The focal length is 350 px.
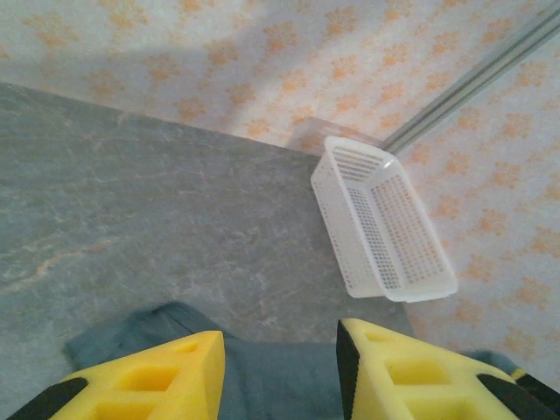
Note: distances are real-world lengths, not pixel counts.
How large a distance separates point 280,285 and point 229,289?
3.76 inches

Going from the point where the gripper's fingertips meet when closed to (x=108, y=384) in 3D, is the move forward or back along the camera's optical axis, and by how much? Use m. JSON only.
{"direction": "back", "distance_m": 0.030}

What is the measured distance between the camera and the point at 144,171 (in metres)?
0.53

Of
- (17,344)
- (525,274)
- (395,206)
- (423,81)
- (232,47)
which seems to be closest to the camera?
(17,344)

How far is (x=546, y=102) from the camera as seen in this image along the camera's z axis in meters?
0.61

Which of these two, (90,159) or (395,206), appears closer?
(90,159)

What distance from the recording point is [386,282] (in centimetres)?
73.4

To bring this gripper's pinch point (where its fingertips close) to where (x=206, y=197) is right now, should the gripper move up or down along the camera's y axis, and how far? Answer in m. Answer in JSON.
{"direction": "up", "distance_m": 0.057}

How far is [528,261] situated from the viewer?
608 millimetres

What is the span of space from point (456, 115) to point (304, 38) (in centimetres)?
40.2

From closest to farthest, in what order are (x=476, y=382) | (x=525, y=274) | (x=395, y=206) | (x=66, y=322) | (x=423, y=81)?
(x=476, y=382) → (x=66, y=322) → (x=525, y=274) → (x=423, y=81) → (x=395, y=206)

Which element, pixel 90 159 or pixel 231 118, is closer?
pixel 90 159

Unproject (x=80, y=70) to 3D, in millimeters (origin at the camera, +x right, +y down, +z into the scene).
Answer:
(-283, -204, 495)

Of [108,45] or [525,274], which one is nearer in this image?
[108,45]

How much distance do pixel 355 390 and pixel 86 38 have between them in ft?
1.78

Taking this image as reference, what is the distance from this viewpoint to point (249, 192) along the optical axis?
0.64m

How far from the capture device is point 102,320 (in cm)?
39.7

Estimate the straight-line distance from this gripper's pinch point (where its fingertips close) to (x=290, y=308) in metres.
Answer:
0.48

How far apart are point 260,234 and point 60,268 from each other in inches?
11.94

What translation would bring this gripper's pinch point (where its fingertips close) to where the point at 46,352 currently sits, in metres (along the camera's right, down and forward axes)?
(-0.239, 0.112, 0.260)

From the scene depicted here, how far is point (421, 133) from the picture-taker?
79.1 cm

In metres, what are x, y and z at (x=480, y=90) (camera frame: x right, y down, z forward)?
(0.420, -0.246, 0.698)

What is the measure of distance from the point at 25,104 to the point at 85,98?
82 millimetres

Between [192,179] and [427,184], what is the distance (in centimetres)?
52.4

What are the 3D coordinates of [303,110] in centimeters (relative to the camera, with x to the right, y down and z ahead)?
(5.5, -20.0, 68.6)

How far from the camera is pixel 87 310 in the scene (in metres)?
0.39

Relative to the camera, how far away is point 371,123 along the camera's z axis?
77.3cm
